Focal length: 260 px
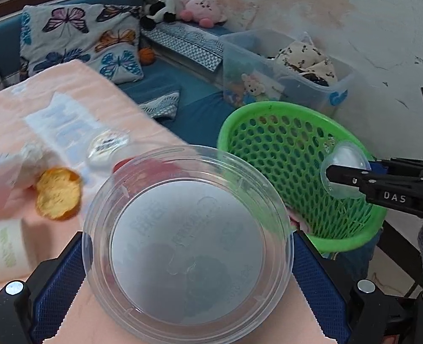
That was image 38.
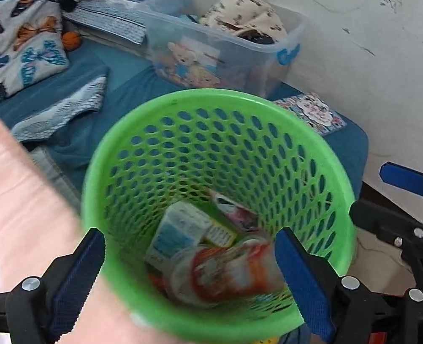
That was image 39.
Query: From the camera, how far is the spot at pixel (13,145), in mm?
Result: I'd estimate 251 mm.
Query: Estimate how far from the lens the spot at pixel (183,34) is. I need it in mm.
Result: Maybe 611 mm.
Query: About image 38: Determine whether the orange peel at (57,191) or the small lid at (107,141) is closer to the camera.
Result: The orange peel is nearer.
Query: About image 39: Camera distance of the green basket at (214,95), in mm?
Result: I'd estimate 303 mm.
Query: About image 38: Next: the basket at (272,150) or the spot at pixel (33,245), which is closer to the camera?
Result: The spot at pixel (33,245) is closer to the camera.
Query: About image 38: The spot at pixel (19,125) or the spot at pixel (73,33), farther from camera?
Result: It would be the spot at pixel (73,33).
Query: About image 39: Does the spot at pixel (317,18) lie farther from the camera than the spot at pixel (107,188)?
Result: yes
